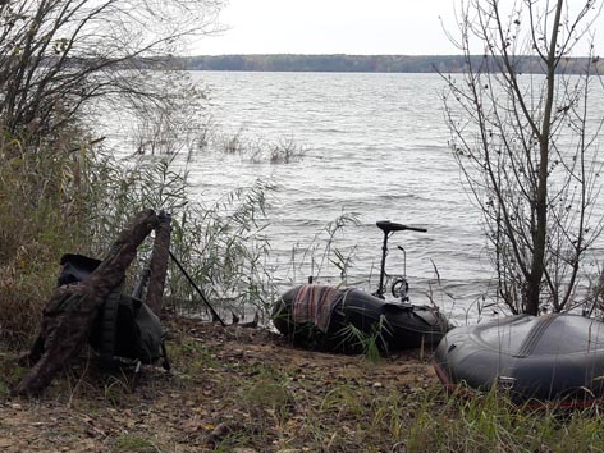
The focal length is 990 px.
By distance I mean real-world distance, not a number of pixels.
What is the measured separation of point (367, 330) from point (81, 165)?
9.61 ft

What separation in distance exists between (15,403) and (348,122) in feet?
131

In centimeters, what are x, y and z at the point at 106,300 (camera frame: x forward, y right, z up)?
(592, -118, -45)

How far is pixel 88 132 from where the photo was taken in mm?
12922

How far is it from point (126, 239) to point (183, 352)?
4.82ft

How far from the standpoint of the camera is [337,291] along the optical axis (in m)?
8.38

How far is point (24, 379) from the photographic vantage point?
5.72 metres

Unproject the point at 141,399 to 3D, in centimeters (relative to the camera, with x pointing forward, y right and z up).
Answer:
(597, -97, -106)

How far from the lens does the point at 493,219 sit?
8.38 meters

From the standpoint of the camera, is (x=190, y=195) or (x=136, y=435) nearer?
(x=136, y=435)

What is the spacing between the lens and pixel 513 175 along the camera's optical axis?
8.21 m

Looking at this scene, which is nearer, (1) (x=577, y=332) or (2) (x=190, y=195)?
(1) (x=577, y=332)

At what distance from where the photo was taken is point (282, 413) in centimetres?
567

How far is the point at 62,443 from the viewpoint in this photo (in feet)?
16.3

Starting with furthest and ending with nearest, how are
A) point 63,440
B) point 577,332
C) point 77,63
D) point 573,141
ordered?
point 573,141 > point 77,63 > point 577,332 > point 63,440

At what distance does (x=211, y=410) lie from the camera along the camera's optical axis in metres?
5.86

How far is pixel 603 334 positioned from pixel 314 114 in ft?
145

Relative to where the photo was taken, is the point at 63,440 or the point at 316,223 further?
the point at 316,223

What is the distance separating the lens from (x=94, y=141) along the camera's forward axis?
8848 mm

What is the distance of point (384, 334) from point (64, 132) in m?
5.91

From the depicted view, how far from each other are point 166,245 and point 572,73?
339 cm

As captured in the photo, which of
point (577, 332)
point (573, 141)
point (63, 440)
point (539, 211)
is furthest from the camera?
point (573, 141)

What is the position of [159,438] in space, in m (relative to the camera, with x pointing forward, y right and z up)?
(5.09, -0.74, -1.10)
